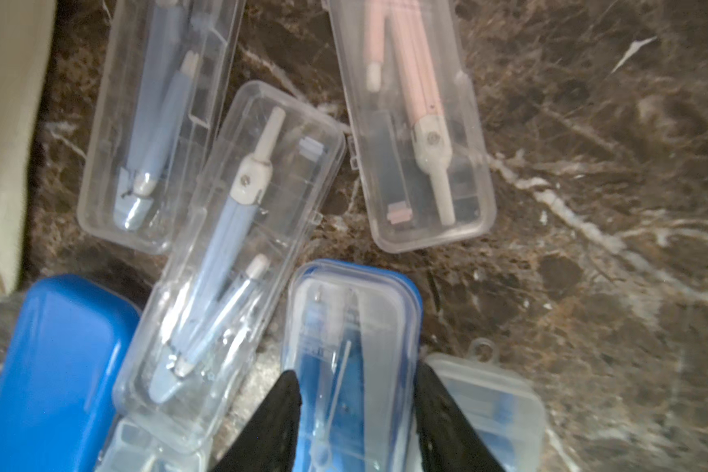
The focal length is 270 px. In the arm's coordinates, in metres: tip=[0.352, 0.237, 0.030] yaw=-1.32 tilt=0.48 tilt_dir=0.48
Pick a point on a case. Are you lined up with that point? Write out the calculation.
Case: at (175, 25)
Where the gripper would land: (362, 355)
Offset right in the picture ≈ -0.078 m
Offset up in the picture ≈ 0.127 m
Picture right, in the arm's axes = (cos(yaw), sin(yaw)) = (cos(-1.32), sin(-1.32)) = (0.248, -0.969)
Picture up, in the arm's axes = (-sin(yaw), cos(yaw)) = (0.969, 0.248)
Move = offset right · picture right + offset up · picture up = -0.078 · (0.248, -0.969) + 0.127 · (0.969, 0.248) = (0.104, 0.107) m
Goal = tip + move = (0.352, 0.237) + (0.104, 0.107) = (0.456, 0.344) m
Length of the move = √(0.104² + 0.107²) = 0.149 m
Lined up (within 0.02 m)? 0.149 ≥ 0.02, so no
